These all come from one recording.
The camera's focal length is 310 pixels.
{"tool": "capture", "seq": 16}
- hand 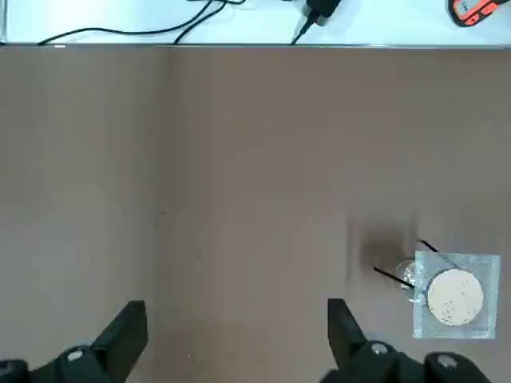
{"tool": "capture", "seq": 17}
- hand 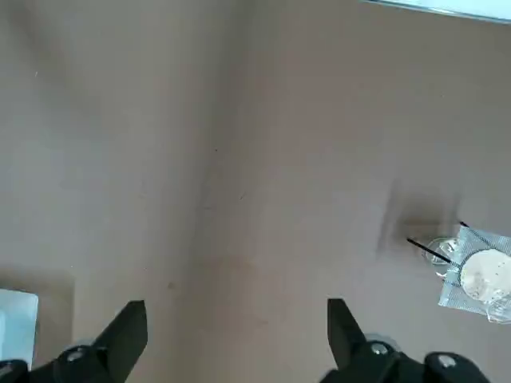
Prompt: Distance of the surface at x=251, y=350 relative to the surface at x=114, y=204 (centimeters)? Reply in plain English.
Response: From the surface at x=114, y=204 to the surface at x=251, y=350 it is 40.2 cm.

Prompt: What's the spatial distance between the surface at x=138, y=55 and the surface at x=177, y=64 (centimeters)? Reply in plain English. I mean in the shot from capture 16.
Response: The surface at x=177, y=64 lies at a distance from the surface at x=138, y=55 of about 7.3 cm.

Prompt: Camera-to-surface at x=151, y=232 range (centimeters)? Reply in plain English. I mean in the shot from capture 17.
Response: Relative to the camera, the surface at x=151, y=232 sits at a depth of 60.5 cm.

